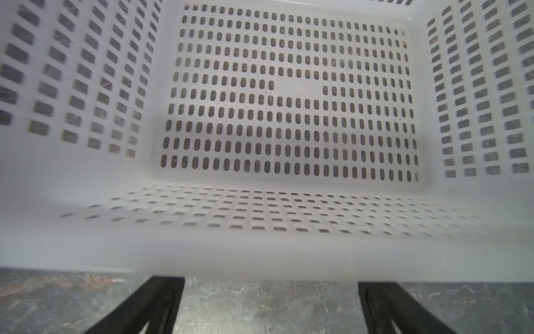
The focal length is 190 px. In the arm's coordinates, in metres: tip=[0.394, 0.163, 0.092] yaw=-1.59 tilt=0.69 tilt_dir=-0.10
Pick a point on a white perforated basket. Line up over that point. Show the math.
White perforated basket: pixel (264, 139)
Spot straight below the gripper: (262, 239)
Gap right in the image ≈ 0.001 m
Gap up in the image ≈ 0.087 m
Image right, in the arm's axes = (cos(yaw), sin(yaw)) = (cos(-1.59), sin(-1.59)) = (-0.019, -1.000)
Image up, in the arm's axes = (-sin(yaw), cos(yaw)) = (1.000, -0.019)
Move = gap right * image right + gap up * image up = 0.001 * (-0.019, -1.000) + 0.087 * (1.000, -0.019) = (0.087, -0.003) m
Goal = tip + move = (0.394, 0.163) + (0.087, -0.003) = (0.481, 0.160) m
Length of the move = sqrt(0.087^2 + (-0.003)^2) = 0.087 m
Lined up before moving (within 0.02 m)? 0.087 >= 0.02, so no
